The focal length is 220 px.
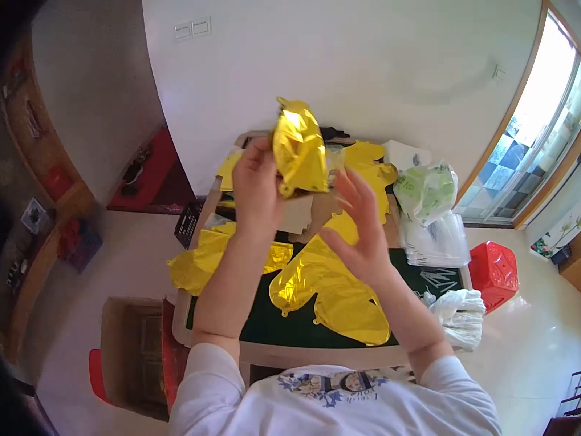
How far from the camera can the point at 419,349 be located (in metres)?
0.268

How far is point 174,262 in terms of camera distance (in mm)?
588

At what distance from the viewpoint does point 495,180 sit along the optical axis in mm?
1282

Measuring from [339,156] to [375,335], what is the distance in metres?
0.707

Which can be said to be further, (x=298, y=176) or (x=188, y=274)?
(x=188, y=274)

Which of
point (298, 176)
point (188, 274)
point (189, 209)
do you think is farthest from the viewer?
point (189, 209)

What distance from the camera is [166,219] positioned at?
1.905m

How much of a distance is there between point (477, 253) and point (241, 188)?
129.8 cm

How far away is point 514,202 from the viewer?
4.983 ft

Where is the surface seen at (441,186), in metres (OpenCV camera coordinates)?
(0.579, -0.123, 0.712)

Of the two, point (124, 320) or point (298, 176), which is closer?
point (298, 176)

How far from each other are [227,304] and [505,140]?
1965 millimetres

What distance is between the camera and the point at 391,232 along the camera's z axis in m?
0.691

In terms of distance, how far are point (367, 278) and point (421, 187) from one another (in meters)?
0.568

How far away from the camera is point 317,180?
0.254 meters

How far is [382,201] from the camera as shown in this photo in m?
0.779

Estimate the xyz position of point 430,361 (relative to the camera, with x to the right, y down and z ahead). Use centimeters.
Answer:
(22.5, 24.3, 26.0)

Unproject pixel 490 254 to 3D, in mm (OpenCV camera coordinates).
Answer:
(1086, 211, 843)

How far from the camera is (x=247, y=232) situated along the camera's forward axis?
24.5cm

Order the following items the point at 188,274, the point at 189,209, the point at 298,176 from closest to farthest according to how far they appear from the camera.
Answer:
the point at 298,176, the point at 188,274, the point at 189,209

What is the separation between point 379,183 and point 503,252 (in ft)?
3.274

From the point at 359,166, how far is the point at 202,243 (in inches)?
25.81
